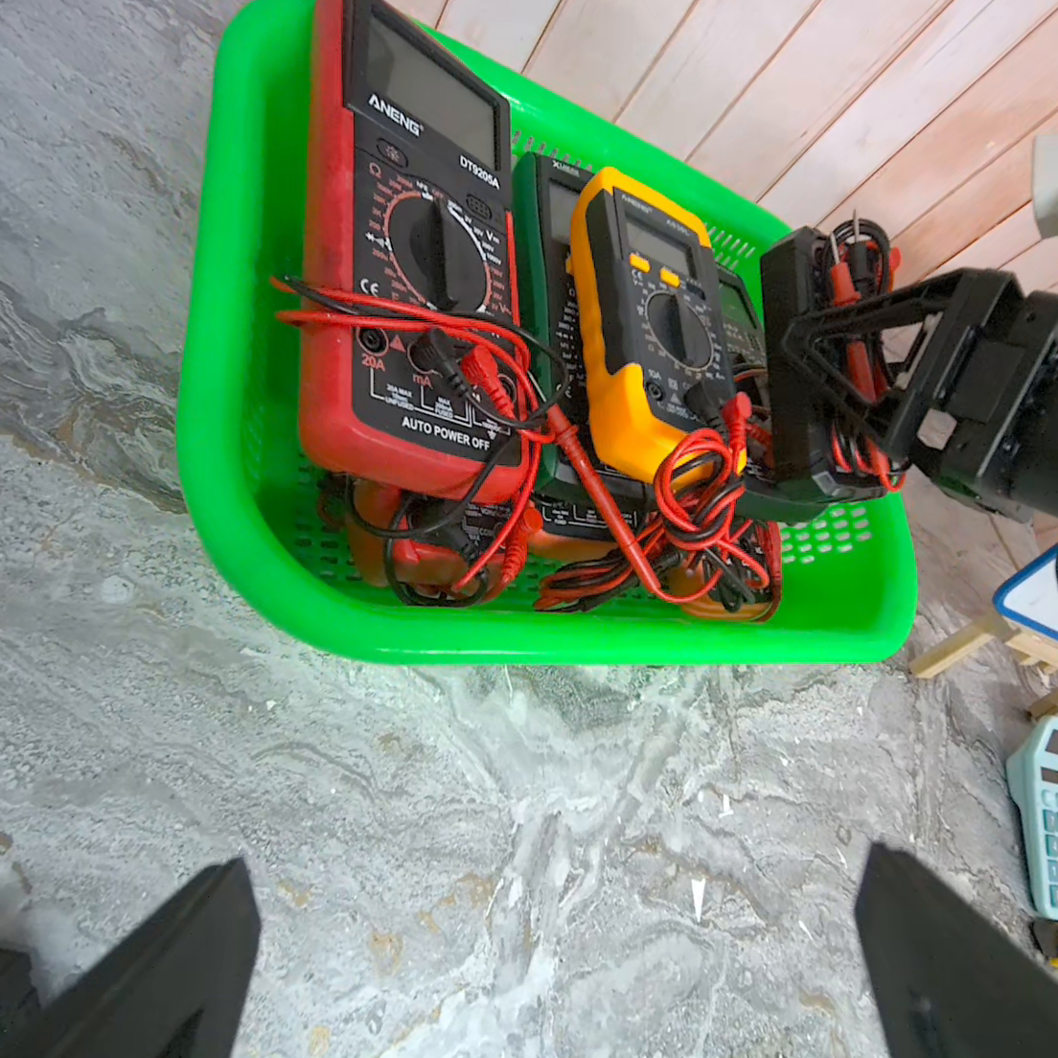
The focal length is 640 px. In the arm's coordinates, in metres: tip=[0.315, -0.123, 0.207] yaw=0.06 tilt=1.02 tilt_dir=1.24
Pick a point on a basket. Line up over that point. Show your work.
Basket: pixel (210, 326)
Where the gripper would land: (287, 854)
Error right in the picture ≈ -0.064 m
Error up in the picture ≈ 0.136 m
Picture right, in the arm's axes = (cos(yaw), sin(yaw)) = (cos(0.06), sin(0.06)) = (0.998, 0.060)
Picture up, in the arm's axes = (-sin(yaw), cos(yaw)) = (-0.060, 0.998)
Move = error right * picture right + error up * picture up = -0.064 * (0.998, 0.060) + 0.136 * (-0.060, 0.998) = (-0.072, 0.132) m
Goal = tip + move = (0.315, -0.123) + (-0.072, 0.132) = (0.243, 0.009) m
Length of the move = sqrt((-0.072)^2 + 0.132^2) = 0.150 m
Already lined up (within 0.02 m)? 0.150 >= 0.02, so no
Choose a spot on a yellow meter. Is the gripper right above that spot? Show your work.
Yellow meter: pixel (648, 326)
Where the gripper would land: (287, 854)
Error right in the picture ≈ 0.083 m
Error up in the picture ≈ 0.178 m
Picture right, in the arm's axes = (cos(yaw), sin(yaw)) = (cos(0.06), sin(0.06)) = (0.998, 0.060)
Picture up, in the arm's axes = (-sin(yaw), cos(yaw)) = (-0.060, 0.998)
Move = error right * picture right + error up * picture up = 0.083 * (0.998, 0.060) + 0.178 * (-0.060, 0.998) = (0.072, 0.183) m
Goal = tip + move = (0.315, -0.123) + (0.072, 0.183) = (0.387, 0.060) m
Length of the move = sqrt(0.072^2 + 0.183^2) = 0.197 m
Lined up (within 0.02 m)? 0.197 >= 0.02, so no
